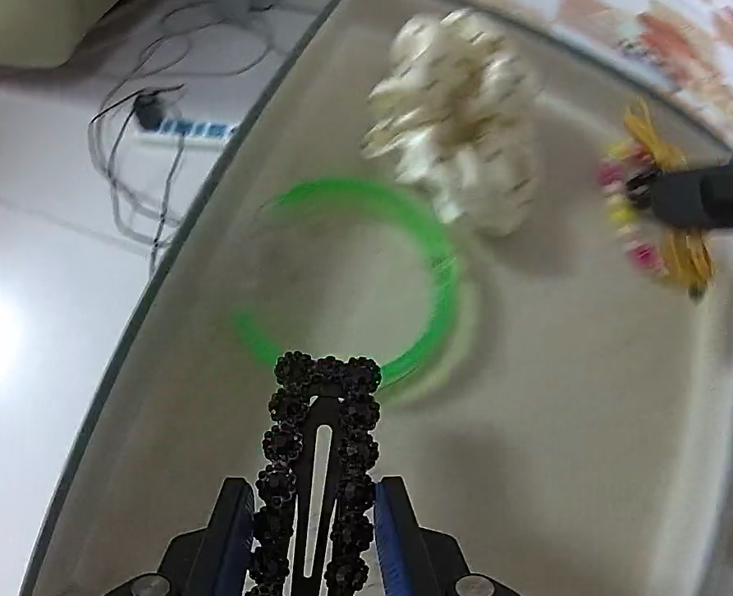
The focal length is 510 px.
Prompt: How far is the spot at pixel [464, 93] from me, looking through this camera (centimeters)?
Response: ~18.1 centimeters

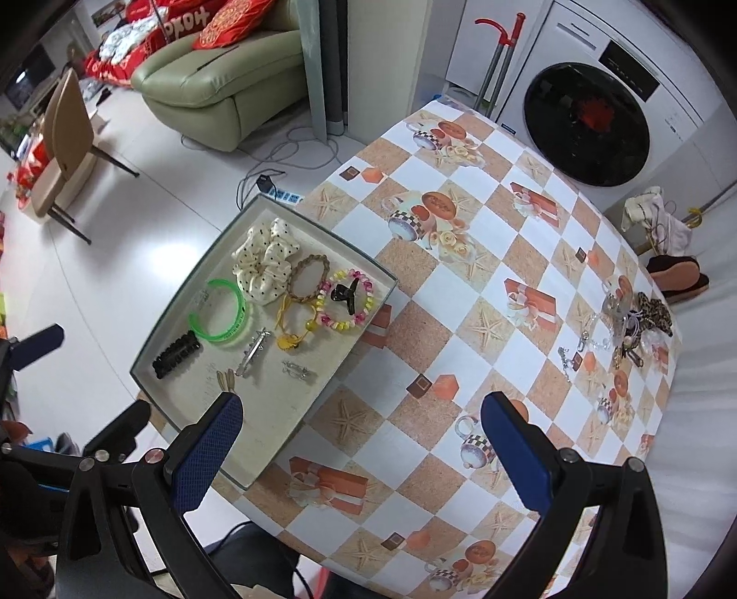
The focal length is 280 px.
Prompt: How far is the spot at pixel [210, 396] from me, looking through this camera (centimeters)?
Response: ~29.6 centimeters

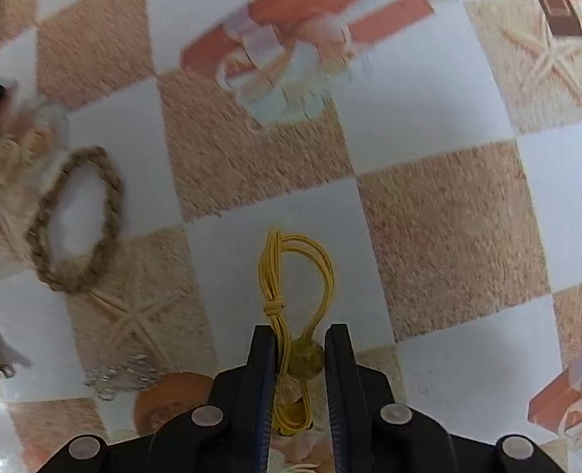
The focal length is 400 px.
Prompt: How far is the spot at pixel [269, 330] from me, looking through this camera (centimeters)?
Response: ~11.5 centimeters

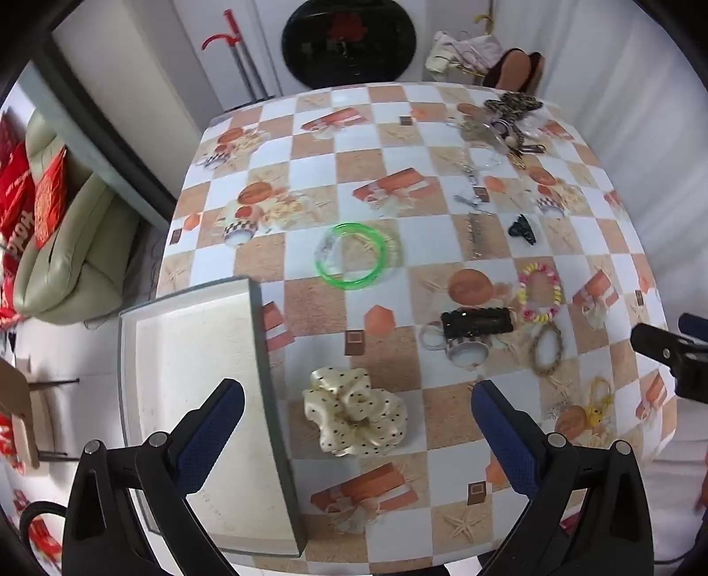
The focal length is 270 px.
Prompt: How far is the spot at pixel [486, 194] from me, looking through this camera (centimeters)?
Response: ~31.2 centimeters

